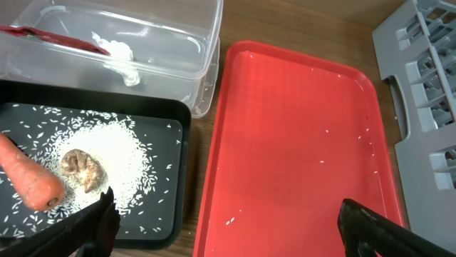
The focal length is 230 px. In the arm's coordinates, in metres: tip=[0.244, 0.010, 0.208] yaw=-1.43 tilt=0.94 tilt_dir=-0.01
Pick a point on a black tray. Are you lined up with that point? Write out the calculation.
Black tray: pixel (155, 113)
Going straight down, the gripper lands at: (192, 234)
Error right in the picture ≈ -0.066 m
Error up in the picture ≈ 0.158 m
Picture right, in the arm's axes = (cos(yaw), sin(yaw)) = (cos(-1.43), sin(-1.43)) = (0.140, -0.990)
Picture up, in the arm's axes = (-sin(yaw), cos(yaw)) = (0.990, 0.140)
Move = error right * picture right + error up * picture up = -0.066 * (0.140, -0.990) + 0.158 * (0.990, 0.140) = (0.147, 0.087) m
Target = tip + move = (0.244, 0.010) + (0.147, 0.087) = (0.391, 0.097) m
Distance to move = sqrt(0.147^2 + 0.087^2) = 0.171 m
Lined up (within 0.02 m)? 0.171 >= 0.02, so no
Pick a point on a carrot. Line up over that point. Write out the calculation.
Carrot: pixel (38, 186)
Going straight down, the gripper lands at: (192, 234)
Error right in the picture ≈ -0.166 m
Error up in the picture ≈ 0.041 m
Picture right, in the arm's axes = (cos(yaw), sin(yaw)) = (cos(-1.43), sin(-1.43)) = (0.140, -0.990)
Picture up, in the arm's axes = (-sin(yaw), cos(yaw)) = (0.990, 0.140)
Move = error right * picture right + error up * picture up = -0.166 * (0.140, -0.990) + 0.041 * (0.990, 0.140) = (0.017, 0.170) m
Target = tip + move = (0.244, 0.010) + (0.017, 0.170) = (0.261, 0.180) m
Distance to move = sqrt(0.017^2 + 0.170^2) = 0.171 m
Already lined up (within 0.02 m)? 0.171 >= 0.02, so no
